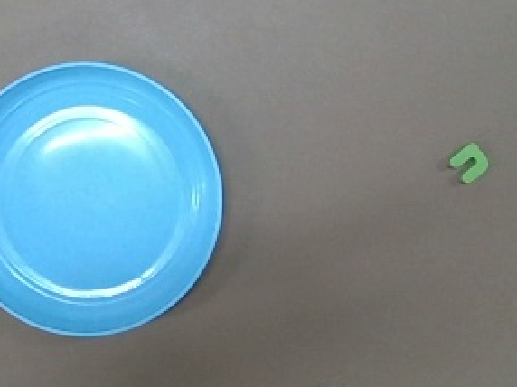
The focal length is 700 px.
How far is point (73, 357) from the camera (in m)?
0.531
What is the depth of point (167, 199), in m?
0.517
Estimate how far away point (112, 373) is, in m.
0.530
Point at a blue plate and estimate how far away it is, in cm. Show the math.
Position in the image: (84, 183)
Endpoints: (85, 64), (85, 335)
Apparent size = 335 - 64 = 271 px
Physical size ~ 19.7 cm
Distance from the camera = focal length * physical size / apparent size = 700 * 19.7 / 271 = 50.9 cm
